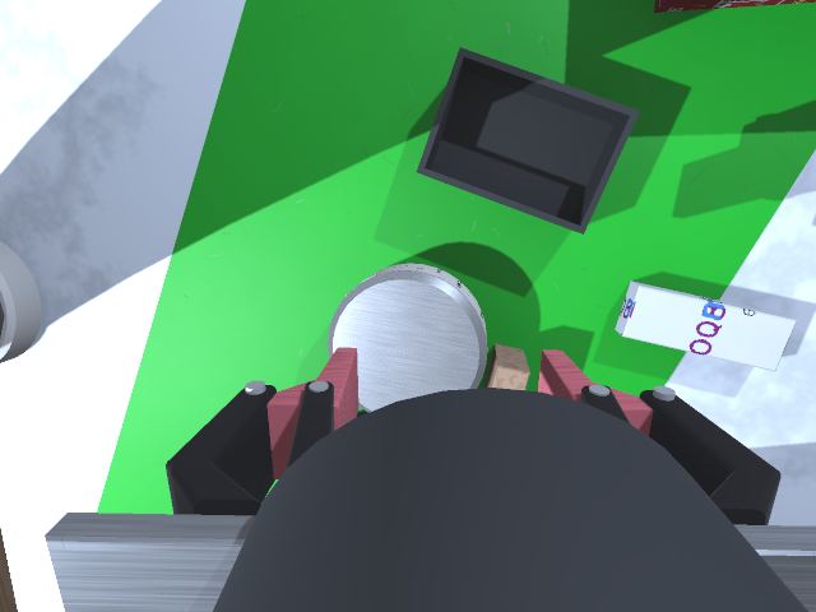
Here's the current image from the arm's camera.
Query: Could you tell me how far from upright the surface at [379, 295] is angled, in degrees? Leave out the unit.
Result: 90
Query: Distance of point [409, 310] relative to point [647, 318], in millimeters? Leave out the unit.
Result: 122
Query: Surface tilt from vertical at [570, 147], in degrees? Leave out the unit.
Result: 90
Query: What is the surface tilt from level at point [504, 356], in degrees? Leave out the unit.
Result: 90
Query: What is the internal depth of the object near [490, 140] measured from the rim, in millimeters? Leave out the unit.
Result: 27
